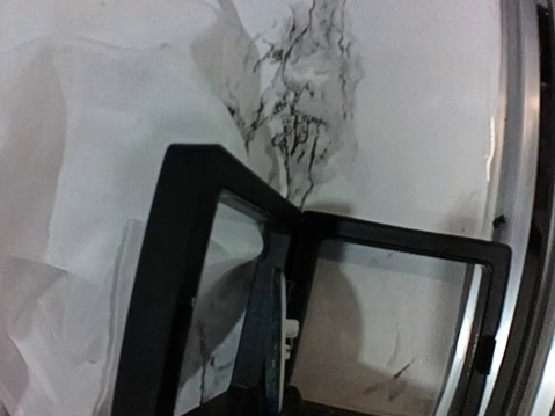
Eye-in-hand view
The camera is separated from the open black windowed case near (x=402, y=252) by 0.12m.
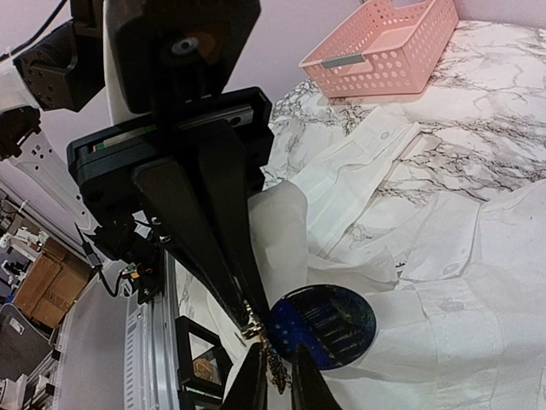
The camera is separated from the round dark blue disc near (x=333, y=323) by 0.11m.
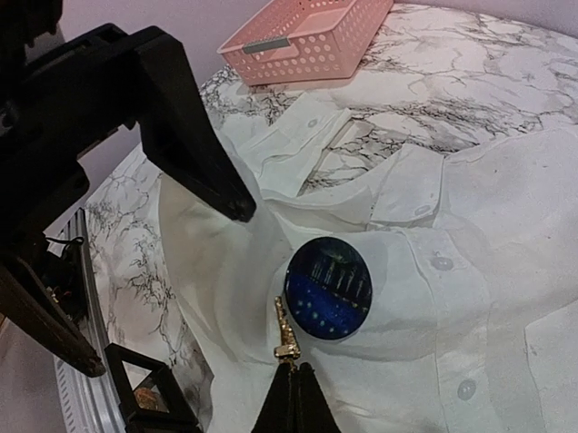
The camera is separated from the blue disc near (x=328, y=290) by 0.12m.
